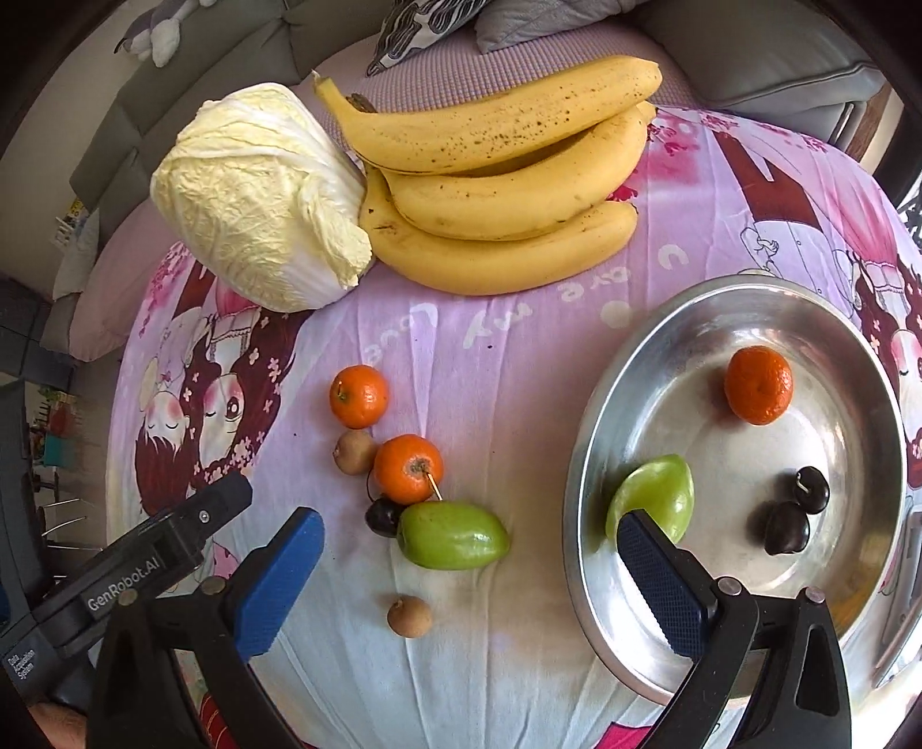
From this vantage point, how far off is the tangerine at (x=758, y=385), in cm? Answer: 12.7 centimeters.
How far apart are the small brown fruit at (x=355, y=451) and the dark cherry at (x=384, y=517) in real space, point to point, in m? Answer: 0.041 meters.
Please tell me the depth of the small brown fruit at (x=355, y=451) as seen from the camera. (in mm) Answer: 193 millimeters.
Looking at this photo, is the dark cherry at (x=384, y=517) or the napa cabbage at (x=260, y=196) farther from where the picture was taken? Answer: The dark cherry.
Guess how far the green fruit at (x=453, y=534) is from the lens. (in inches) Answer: 6.3 inches.
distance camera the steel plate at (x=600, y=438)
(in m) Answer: 0.152 meters.
